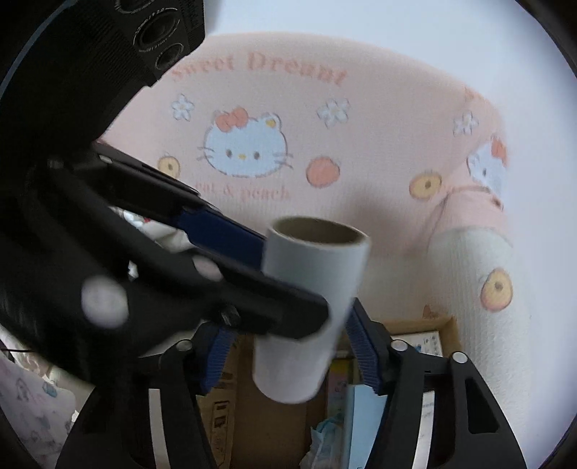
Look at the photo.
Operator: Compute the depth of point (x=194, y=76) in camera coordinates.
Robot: Maybe 29.8 centimetres.
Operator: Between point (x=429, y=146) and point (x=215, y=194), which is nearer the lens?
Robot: Should be point (x=429, y=146).
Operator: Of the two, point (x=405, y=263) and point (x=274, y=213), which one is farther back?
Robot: That would be point (x=274, y=213).
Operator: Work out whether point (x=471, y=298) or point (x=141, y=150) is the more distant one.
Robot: Point (x=141, y=150) is more distant.
